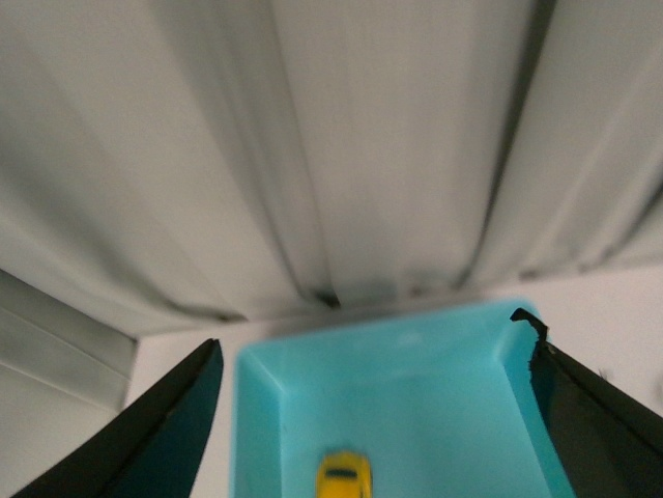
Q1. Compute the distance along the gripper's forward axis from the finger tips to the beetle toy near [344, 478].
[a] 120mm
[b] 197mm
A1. [a] 120mm

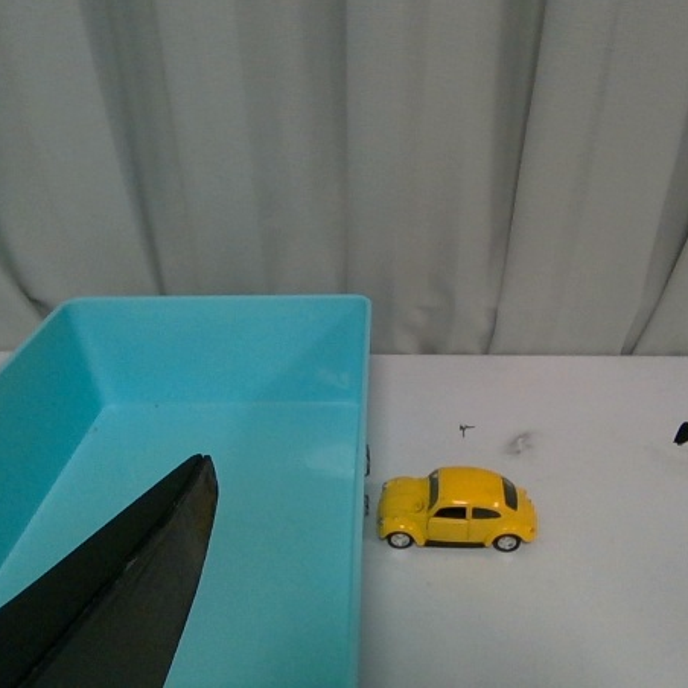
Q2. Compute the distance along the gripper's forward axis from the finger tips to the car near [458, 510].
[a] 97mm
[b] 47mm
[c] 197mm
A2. [c] 197mm

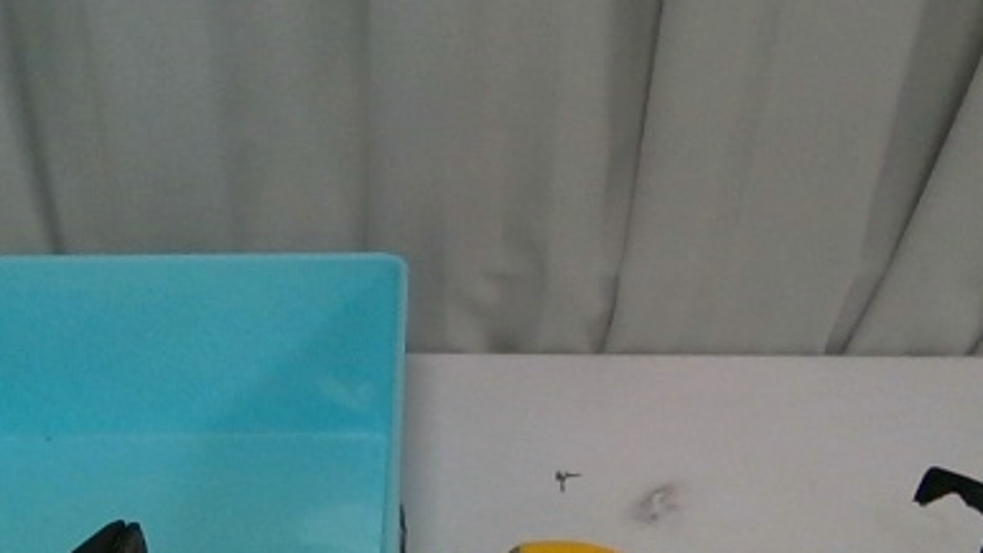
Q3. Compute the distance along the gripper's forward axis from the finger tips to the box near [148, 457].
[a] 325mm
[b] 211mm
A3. [a] 325mm

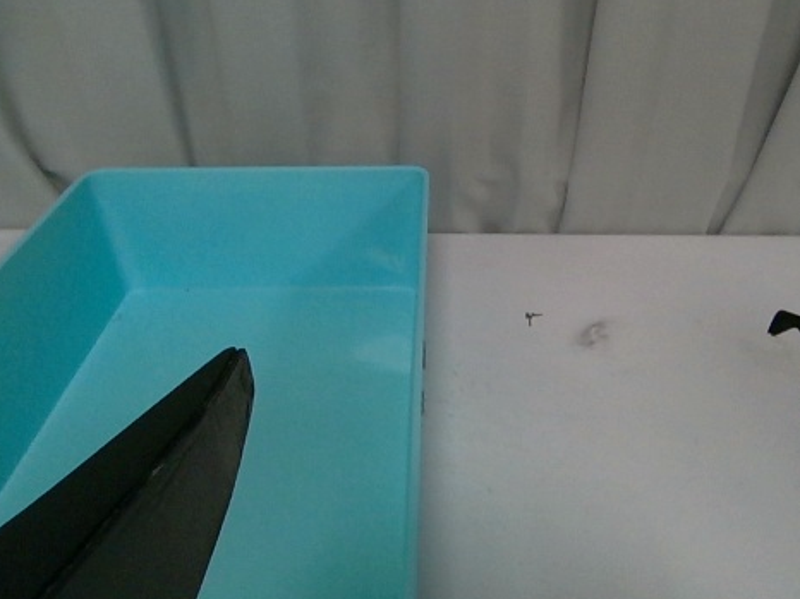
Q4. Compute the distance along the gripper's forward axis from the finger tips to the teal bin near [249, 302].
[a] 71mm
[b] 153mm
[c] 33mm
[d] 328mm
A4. [d] 328mm

